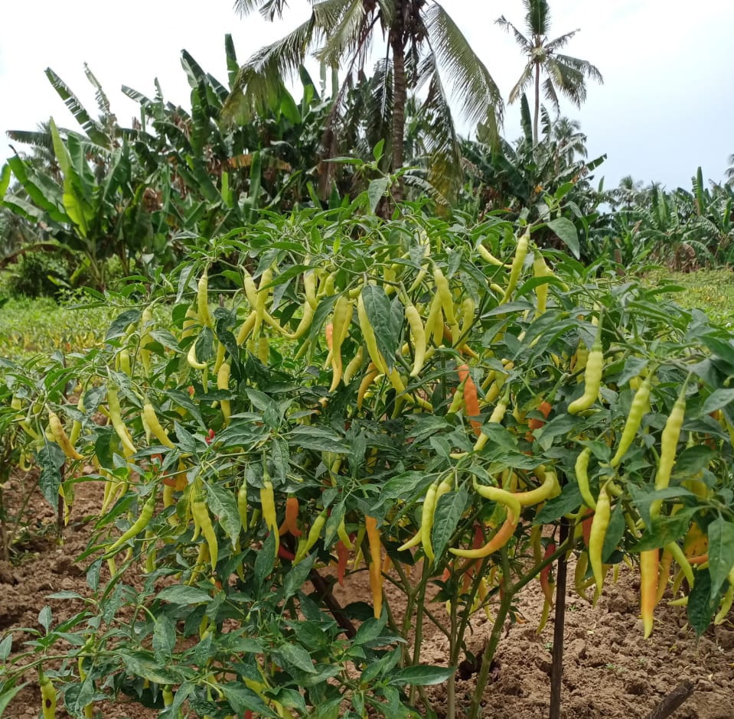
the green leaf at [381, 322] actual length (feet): 0.3
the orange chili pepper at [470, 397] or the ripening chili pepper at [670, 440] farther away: orange chili pepper
